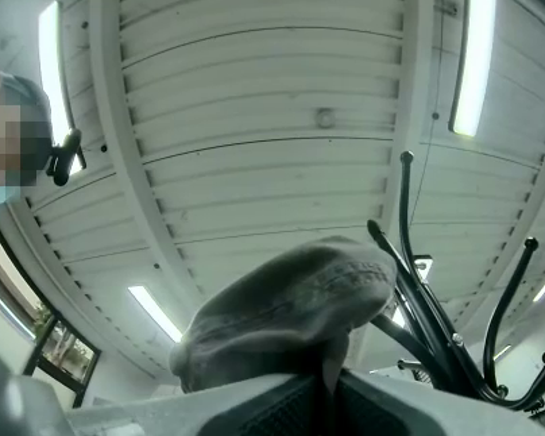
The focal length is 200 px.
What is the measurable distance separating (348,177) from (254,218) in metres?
0.81

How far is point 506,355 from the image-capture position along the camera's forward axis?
195.9 cm

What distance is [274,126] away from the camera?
1.41 meters

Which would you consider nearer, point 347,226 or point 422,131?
point 422,131

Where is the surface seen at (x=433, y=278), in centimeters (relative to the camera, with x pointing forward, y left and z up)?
(190.2, -193.8, -67.6)

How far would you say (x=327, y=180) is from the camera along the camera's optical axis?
1.53 meters

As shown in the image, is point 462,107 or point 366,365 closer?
point 462,107

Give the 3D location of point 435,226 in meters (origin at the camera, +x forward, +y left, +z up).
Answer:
(1.601, -1.557, -0.010)

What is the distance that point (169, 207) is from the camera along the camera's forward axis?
1.74 m

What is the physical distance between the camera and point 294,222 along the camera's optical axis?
1.72 meters

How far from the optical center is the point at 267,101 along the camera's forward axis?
134.8 centimetres

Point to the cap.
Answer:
(289, 303)

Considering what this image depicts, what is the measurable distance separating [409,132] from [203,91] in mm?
1362

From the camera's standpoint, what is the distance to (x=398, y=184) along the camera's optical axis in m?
1.30

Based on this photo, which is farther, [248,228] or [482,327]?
[482,327]

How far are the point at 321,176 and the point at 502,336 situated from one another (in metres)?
5.48

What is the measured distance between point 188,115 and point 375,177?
142.4 cm

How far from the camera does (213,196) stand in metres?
1.67
